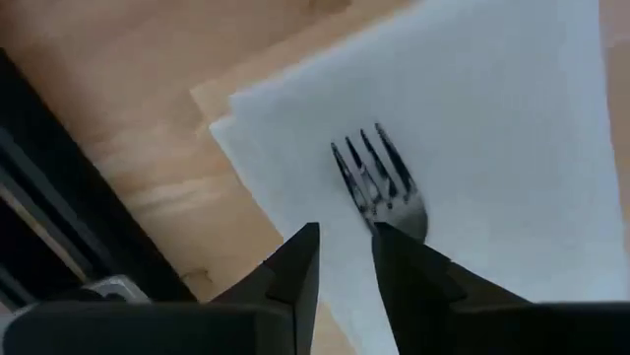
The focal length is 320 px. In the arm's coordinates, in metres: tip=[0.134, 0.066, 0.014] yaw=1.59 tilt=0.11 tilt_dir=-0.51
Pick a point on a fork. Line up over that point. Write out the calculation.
Fork: pixel (384, 182)
Spot straight below the gripper: (345, 200)
Error right in the picture ≈ 0.015 m
Error up in the picture ≈ 0.008 m
Picture right, in the arm's axes = (cos(yaw), sin(yaw)) = (cos(1.59), sin(1.59)) = (-0.019, 1.000)
Picture up, in the arm's axes = (-sin(yaw), cos(yaw)) = (-1.000, -0.019)
Move = error right × picture right + error up × picture up = 0.015 × (-0.019, 1.000) + 0.008 × (-1.000, -0.019) = (-0.008, 0.015) m
Target = tip + move = (0.134, 0.066) + (-0.008, 0.015) = (0.126, 0.081) m
Length of the move = √((-0.008)² + 0.015²) = 0.017 m
Lined up to begin with (within 0.02 m)? 0.017 < 0.02, so yes
